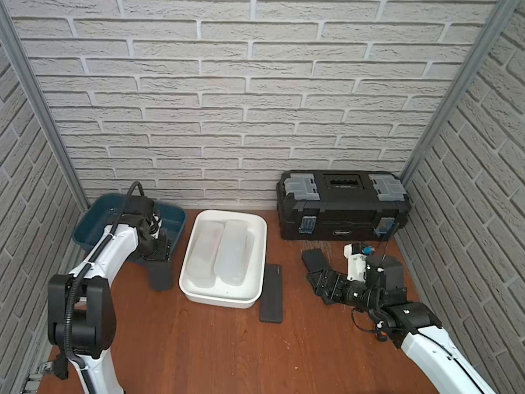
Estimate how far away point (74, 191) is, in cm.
117.3
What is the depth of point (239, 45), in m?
0.82
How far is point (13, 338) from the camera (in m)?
0.85
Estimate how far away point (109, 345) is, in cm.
54.4
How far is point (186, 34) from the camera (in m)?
0.81
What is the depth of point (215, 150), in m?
1.09
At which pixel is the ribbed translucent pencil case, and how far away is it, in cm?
(234, 265), 97.1 cm
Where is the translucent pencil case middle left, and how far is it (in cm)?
(204, 251), 99.5 cm
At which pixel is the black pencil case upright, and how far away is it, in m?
(271, 302), 0.959 m
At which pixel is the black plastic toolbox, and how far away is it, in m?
(312, 205), 1.012 m
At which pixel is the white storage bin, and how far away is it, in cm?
(247, 294), 98.0 cm
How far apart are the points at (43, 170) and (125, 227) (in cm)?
51.7
